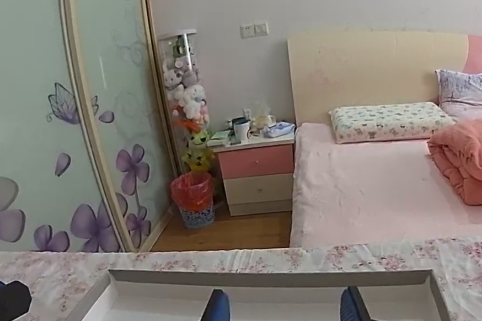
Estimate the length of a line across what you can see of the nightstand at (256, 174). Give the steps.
Actual span ≈ 46.4 cm
Endpoints: (253, 136), (260, 213)
Span in pixels = √((260 - 253)² + (213 - 136)²) = 77 px
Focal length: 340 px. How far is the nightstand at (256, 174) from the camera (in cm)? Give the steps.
Depth = focal length · actual span / span in pixels = 340 · 46.4 / 77 = 204.9 cm
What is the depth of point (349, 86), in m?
1.97
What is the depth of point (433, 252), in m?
0.35
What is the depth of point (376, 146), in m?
1.59
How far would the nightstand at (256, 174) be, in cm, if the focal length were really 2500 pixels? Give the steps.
Depth = focal length · actual span / span in pixels = 2500 · 46.4 / 77 = 1506.5 cm
